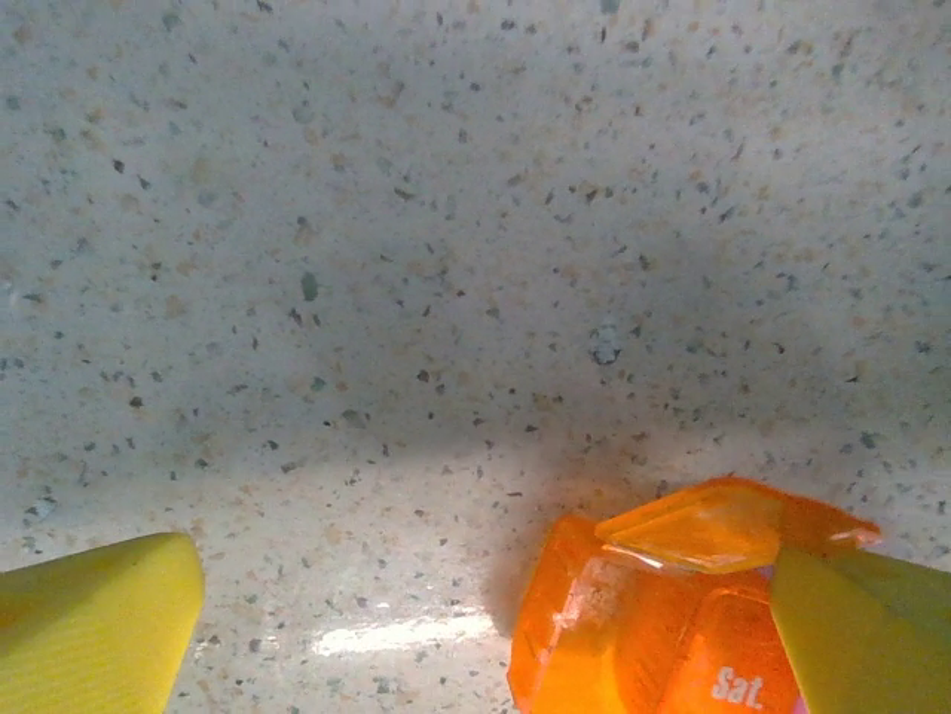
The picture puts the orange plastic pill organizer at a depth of 4.7 in.
